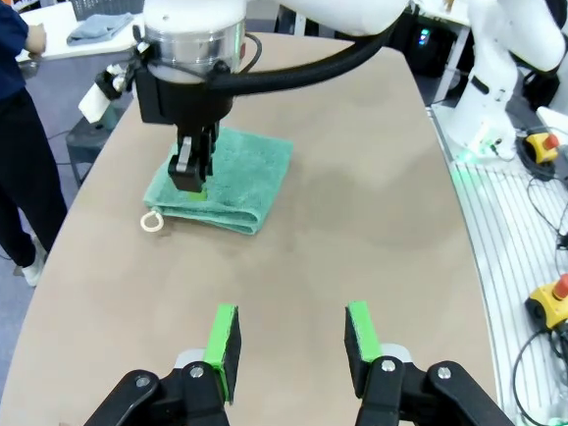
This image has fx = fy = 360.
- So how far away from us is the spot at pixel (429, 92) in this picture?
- The depth is 217.7cm.
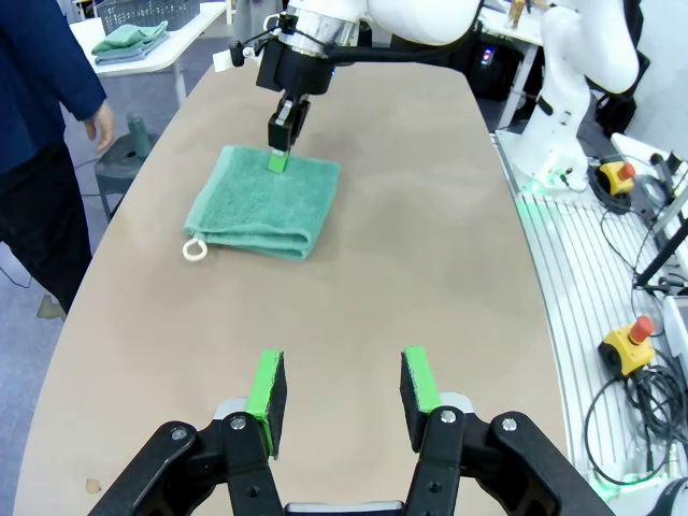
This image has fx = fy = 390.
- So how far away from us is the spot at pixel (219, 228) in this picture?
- The depth is 47.6cm.
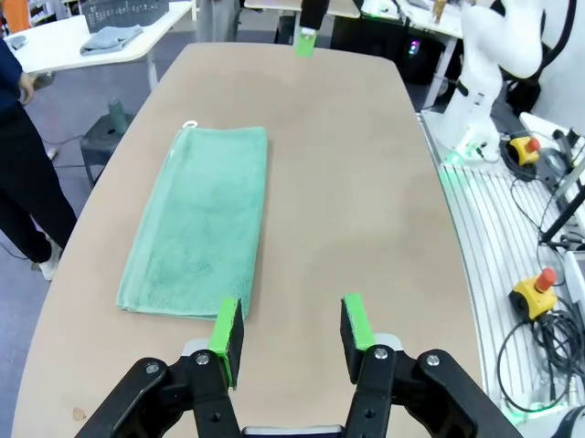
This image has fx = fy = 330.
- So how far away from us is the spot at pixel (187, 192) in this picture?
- The depth is 49.4cm.
